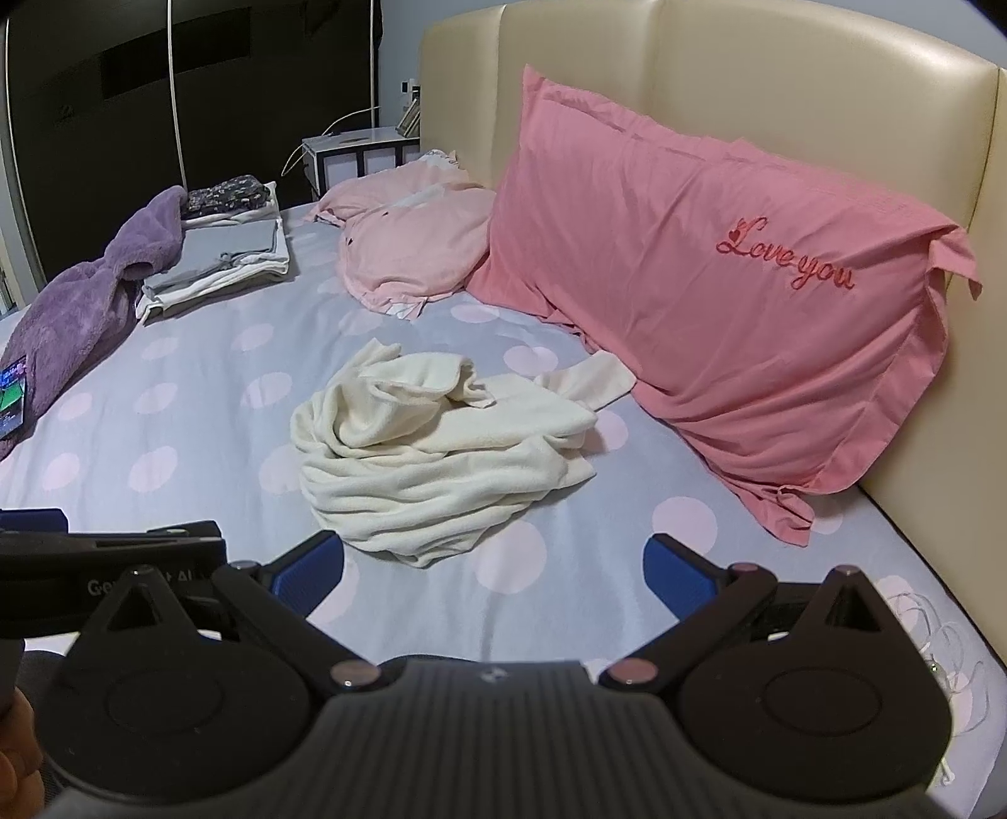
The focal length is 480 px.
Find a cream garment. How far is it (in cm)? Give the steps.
Pixel: (421, 456)
Opposite edges: (297, 447), (588, 463)
Span in the image = sqrt((588 - 297)^2 + (463 - 447)^2) = 291 px
Physical span ≈ 27.5 cm
Distance from the camera = focal length * physical span / span in the image = 480 * 27.5 / 291 = 45.4 cm
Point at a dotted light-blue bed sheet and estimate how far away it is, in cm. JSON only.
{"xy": [176, 430], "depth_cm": 47.2}
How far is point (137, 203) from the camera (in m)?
1.214
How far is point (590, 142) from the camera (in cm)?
54.0
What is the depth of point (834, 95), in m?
0.300
